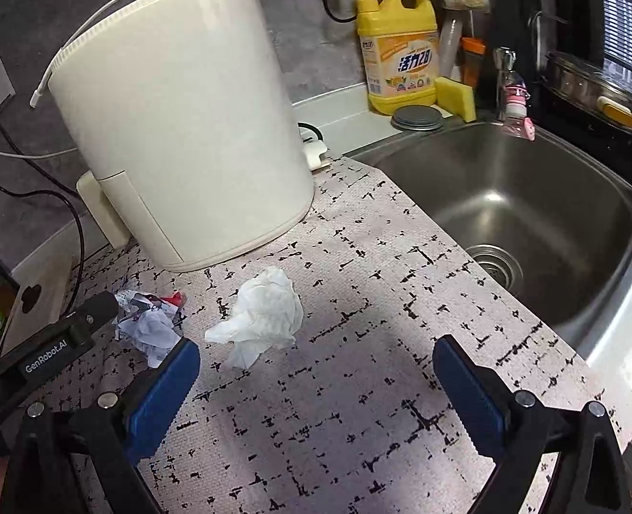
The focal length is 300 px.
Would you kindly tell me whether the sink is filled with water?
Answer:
No, it is not.
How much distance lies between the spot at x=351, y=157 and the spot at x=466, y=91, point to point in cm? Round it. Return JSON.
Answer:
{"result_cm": 23}
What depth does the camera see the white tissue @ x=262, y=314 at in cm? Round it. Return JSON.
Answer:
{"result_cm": 22}
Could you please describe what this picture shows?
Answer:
A robot gripper with blue pads reaches over a speckled countertop holding crumpled white tissue, a crumpled wrapper and a large white appliance, beside a metal sink with a yellow bottle behind it.
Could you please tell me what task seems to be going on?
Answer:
Apparently clearing litter off a counter.
